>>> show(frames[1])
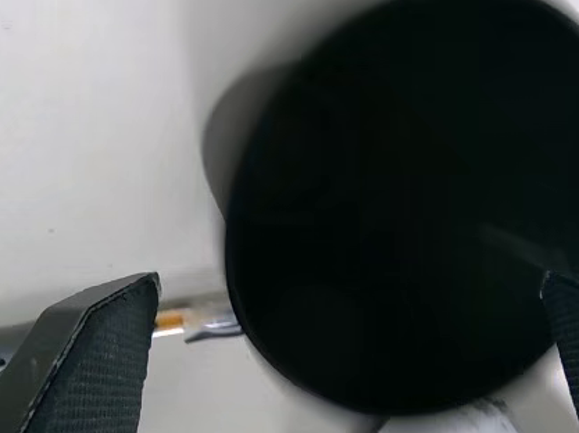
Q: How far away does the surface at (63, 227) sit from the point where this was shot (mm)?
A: 190
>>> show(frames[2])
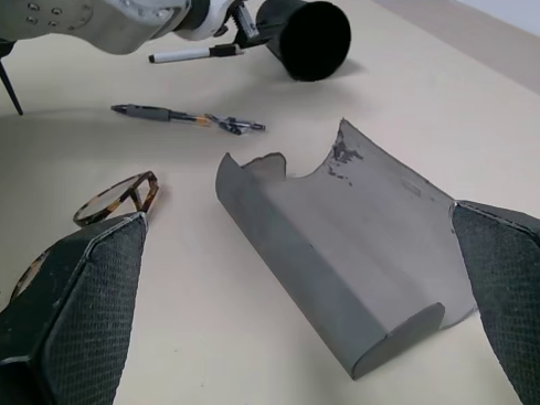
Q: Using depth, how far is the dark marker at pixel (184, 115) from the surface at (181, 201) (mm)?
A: 112
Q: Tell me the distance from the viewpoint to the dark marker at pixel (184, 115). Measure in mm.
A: 377
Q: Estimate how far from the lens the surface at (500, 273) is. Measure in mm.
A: 84
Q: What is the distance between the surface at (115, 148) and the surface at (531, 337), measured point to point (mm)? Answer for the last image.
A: 318
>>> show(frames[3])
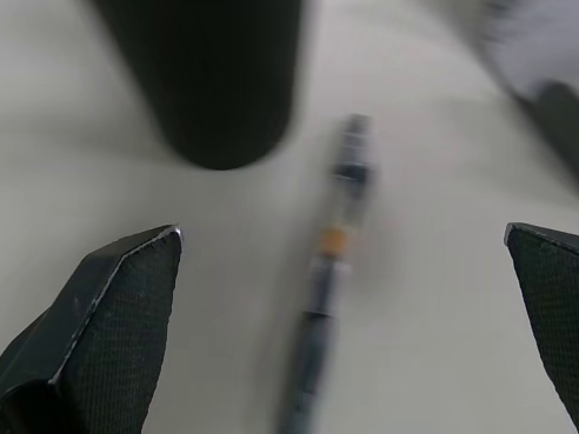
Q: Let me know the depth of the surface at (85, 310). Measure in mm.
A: 64
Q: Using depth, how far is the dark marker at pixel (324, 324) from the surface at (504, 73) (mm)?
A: 139
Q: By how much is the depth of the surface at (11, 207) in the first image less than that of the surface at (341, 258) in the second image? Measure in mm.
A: 77
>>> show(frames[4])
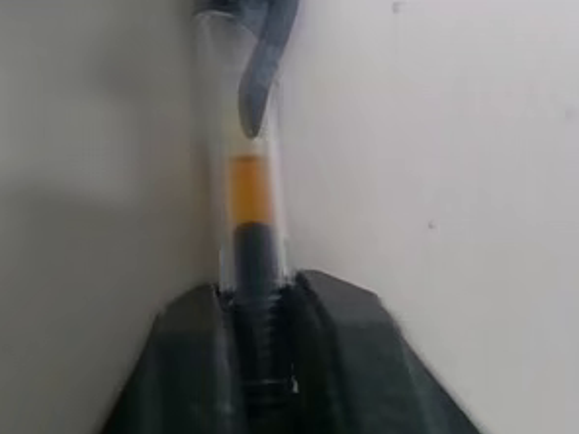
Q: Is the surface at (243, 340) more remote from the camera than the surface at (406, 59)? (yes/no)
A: no
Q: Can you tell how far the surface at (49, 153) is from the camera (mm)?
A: 104
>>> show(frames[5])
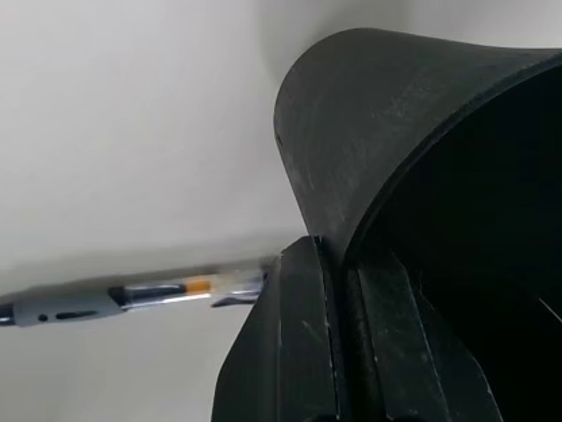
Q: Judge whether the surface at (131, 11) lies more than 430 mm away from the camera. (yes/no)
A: no
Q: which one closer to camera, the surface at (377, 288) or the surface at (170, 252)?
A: surface at (377, 288)
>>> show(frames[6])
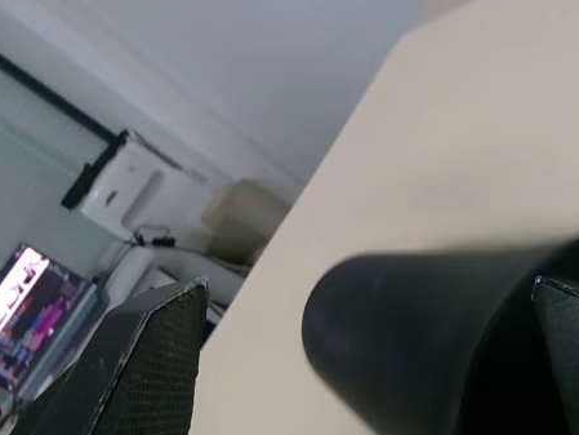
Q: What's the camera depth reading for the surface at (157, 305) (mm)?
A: 80
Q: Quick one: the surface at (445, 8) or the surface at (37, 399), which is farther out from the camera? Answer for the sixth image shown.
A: surface at (445, 8)
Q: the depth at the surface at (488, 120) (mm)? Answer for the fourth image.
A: 120
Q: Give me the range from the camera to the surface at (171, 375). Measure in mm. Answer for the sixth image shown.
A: 81
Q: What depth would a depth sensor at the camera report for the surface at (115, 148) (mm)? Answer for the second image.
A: 338
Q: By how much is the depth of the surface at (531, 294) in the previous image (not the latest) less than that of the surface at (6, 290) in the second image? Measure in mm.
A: 95
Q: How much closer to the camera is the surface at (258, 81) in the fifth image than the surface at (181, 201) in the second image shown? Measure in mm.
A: 97
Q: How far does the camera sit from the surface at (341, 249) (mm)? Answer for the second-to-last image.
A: 80
